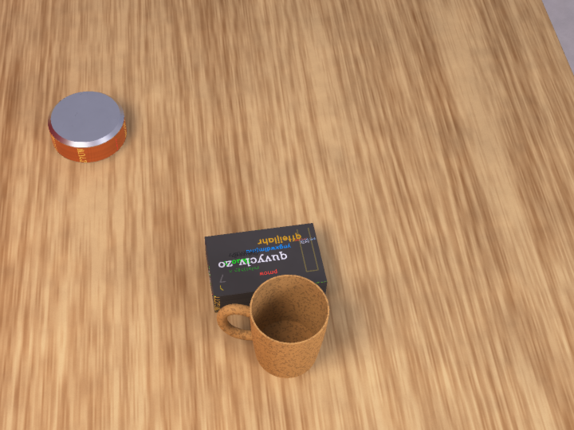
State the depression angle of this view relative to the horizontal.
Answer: 54 deg
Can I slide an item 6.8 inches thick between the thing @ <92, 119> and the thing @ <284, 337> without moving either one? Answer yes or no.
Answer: Yes
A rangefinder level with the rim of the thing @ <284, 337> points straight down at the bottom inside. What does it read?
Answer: 3.0 inches
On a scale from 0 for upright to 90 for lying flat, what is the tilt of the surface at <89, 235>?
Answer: 90 deg
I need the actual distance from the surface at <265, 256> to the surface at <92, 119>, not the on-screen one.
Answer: 10.4 inches
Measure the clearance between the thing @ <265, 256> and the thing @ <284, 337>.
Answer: 0.7 inches
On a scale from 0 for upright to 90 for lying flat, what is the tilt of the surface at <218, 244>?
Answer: 90 deg
